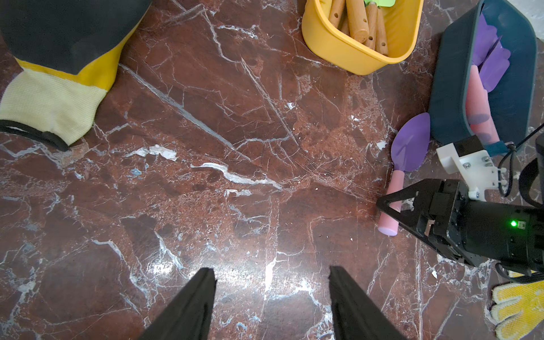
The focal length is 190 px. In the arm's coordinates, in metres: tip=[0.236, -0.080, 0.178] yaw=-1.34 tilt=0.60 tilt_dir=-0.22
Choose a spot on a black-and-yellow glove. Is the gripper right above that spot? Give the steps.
Black-and-yellow glove: pixel (58, 73)
Spot straight below the gripper: (235, 217)
Error right in the picture ≈ -0.189 m
Error up in the picture ≈ 0.153 m
Picture right, in the arm's axes = (cos(yaw), sin(yaw)) = (cos(-1.34), sin(-1.34)) = (0.229, -0.973)
Picture up, in the arm's axes = (-sin(yaw), cos(yaw)) = (0.973, 0.229)
Move = error right · picture right + error up · picture up = -0.189 · (0.229, -0.973) + 0.153 · (0.973, 0.229) = (0.106, 0.219) m
Target = tip + move = (0.236, -0.080) + (0.106, 0.219) = (0.342, 0.139) m
Length of the move = √(0.106² + 0.219²) = 0.243 m
Lined up (within 0.02 m)? 0.243 ≥ 0.02, so no
